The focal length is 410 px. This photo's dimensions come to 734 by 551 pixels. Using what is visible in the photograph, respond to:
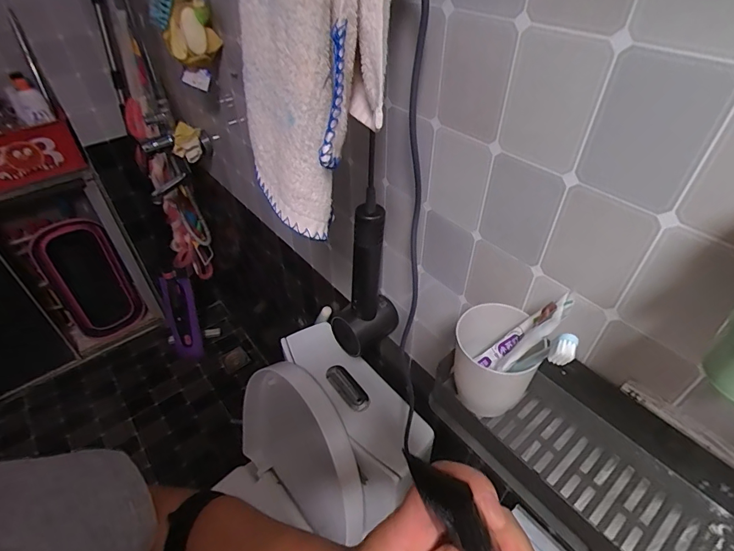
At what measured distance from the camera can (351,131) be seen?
1.731 feet

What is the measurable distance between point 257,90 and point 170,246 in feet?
4.988

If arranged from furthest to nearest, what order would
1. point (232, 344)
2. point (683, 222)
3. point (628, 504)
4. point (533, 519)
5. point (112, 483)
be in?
point (232, 344) > point (533, 519) > point (628, 504) > point (112, 483) > point (683, 222)

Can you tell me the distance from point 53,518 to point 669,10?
492mm

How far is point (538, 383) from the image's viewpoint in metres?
0.444

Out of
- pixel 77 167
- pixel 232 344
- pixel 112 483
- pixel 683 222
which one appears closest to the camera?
pixel 683 222

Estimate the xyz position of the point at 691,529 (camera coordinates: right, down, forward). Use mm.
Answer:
(275, 215, 343)

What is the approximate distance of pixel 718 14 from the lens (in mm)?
223

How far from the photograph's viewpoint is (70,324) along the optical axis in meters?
1.765

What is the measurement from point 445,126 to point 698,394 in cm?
32.2

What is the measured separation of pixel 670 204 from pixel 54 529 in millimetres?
459

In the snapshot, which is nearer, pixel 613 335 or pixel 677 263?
pixel 677 263

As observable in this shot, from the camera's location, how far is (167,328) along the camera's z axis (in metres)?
1.946

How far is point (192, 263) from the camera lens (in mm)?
1678

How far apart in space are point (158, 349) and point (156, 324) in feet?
0.476

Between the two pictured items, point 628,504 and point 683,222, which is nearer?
point 683,222

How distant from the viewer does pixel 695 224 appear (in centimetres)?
27.5

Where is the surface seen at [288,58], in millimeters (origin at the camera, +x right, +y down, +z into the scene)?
(-48, -132, 246)

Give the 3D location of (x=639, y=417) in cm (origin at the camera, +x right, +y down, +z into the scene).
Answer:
(26.2, 13.6, 39.0)

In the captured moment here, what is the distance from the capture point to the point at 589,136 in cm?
30.5

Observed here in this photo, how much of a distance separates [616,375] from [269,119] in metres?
0.376

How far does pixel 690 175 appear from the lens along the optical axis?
26.5 centimetres
